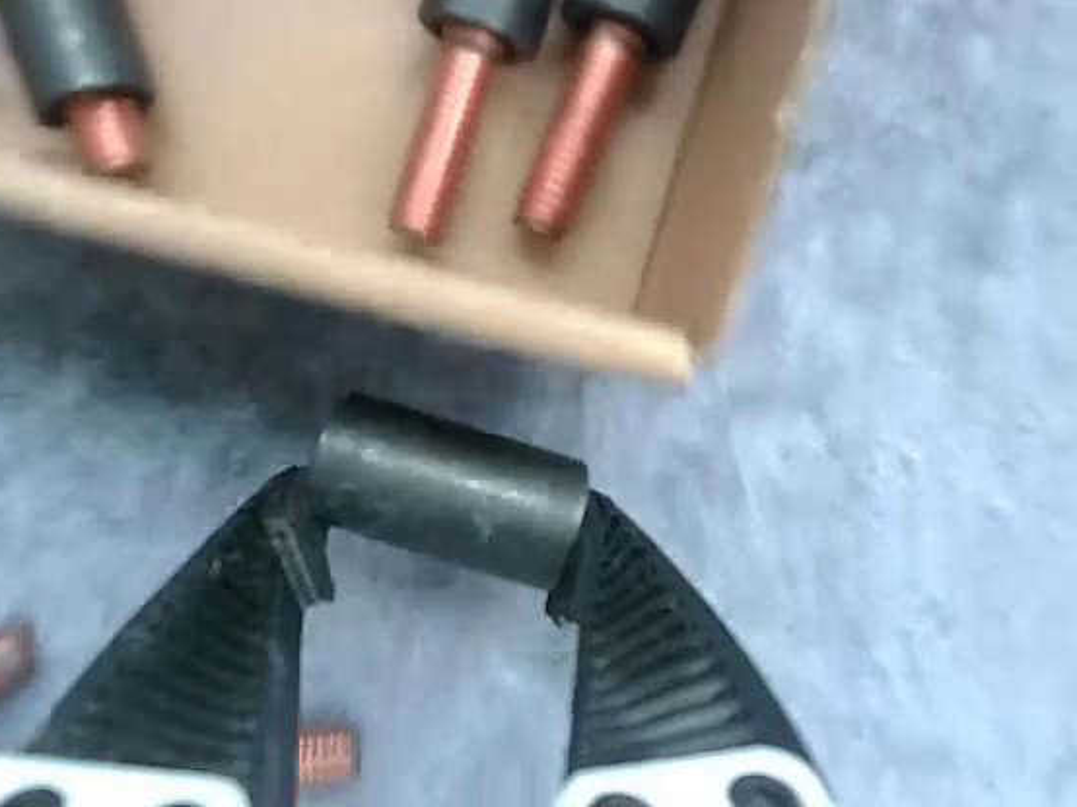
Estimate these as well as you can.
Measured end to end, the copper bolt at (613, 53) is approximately 3.1 cm.
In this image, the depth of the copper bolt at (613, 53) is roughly 12.3 cm.
